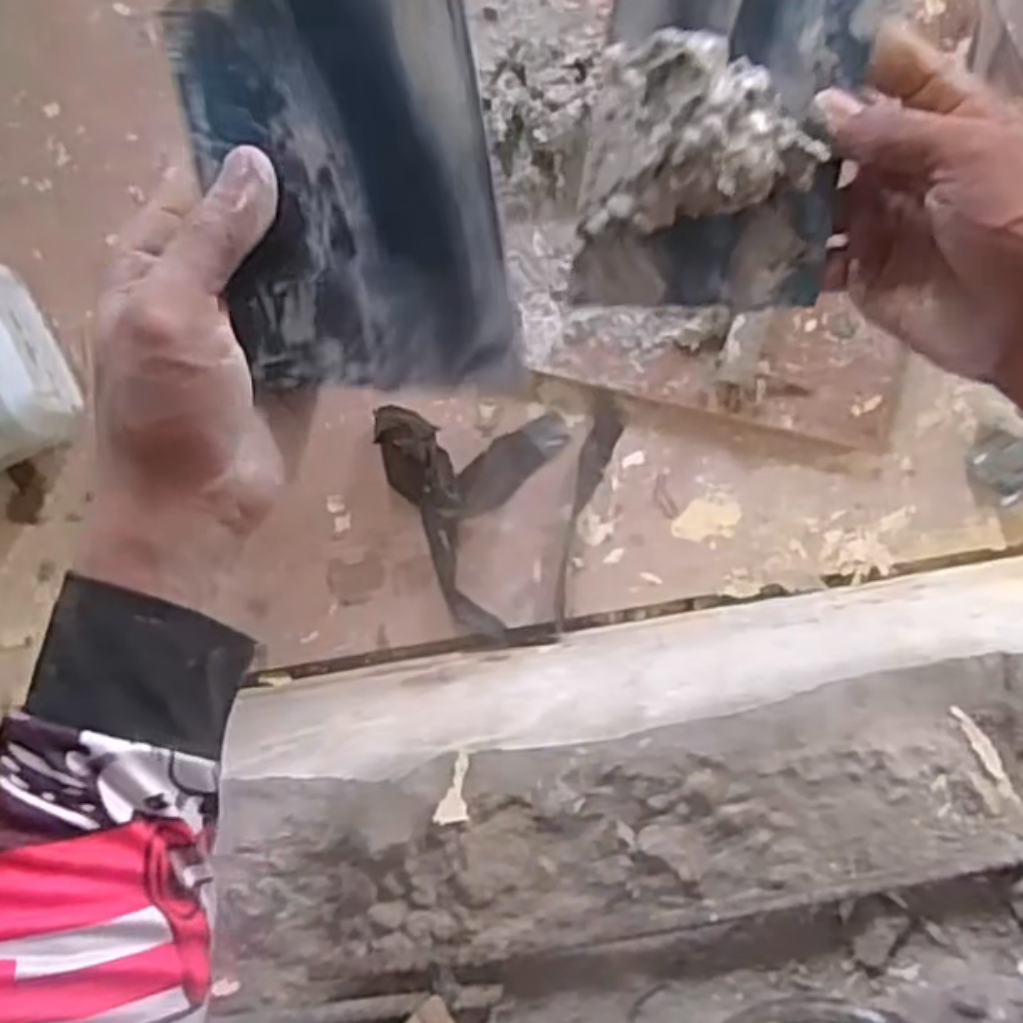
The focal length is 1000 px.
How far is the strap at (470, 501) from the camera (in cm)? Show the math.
Opposite edges: (373, 425), (625, 425)
Physical span ≈ 18.7 cm
Span in the image = 625 - 373 = 252 px
Depth = focal length · physical span / span in the image = 1000 · 18.7 / 252 = 74.2 cm
